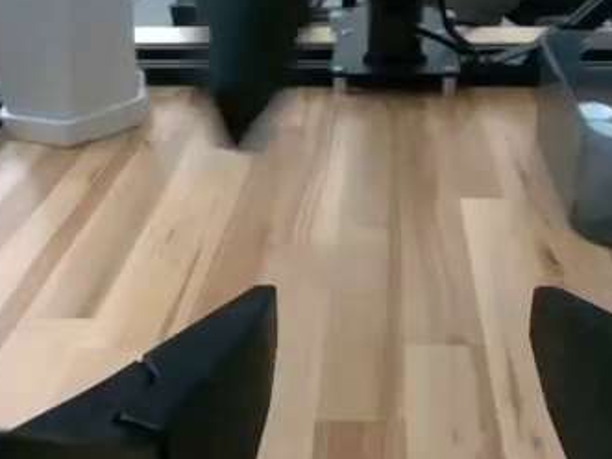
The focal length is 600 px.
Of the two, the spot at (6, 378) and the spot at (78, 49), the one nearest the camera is the spot at (6, 378).
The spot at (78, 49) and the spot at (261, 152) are 0.168 m apart.
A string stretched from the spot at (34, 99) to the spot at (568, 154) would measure 0.432 m.
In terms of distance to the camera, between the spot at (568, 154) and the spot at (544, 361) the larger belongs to the spot at (568, 154).
